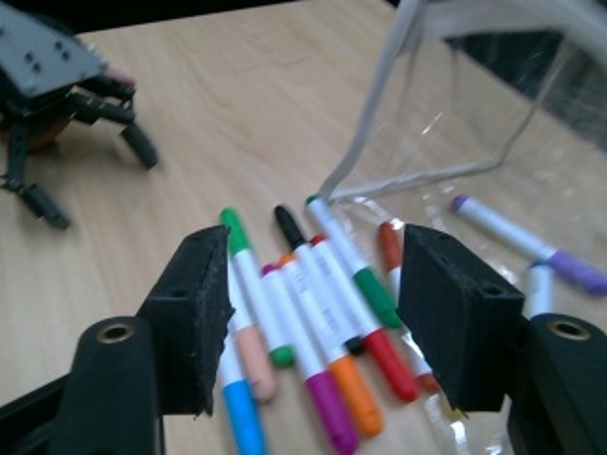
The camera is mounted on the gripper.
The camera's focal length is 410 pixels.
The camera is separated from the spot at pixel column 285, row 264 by 30.7 cm.
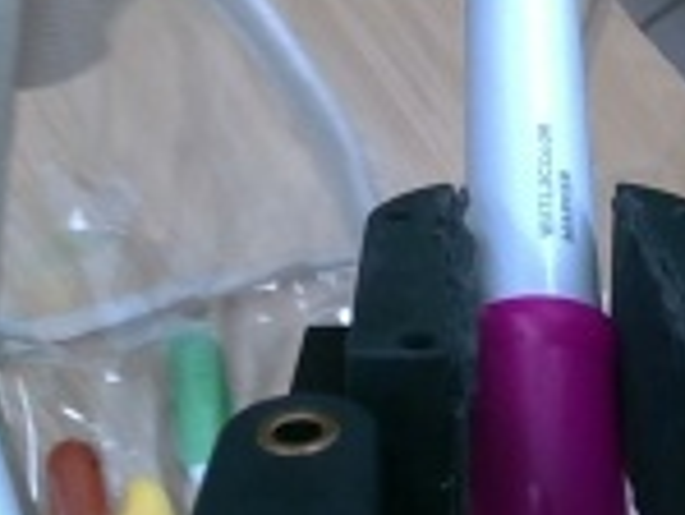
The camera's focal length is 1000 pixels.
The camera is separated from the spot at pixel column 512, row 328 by 10.3 cm.
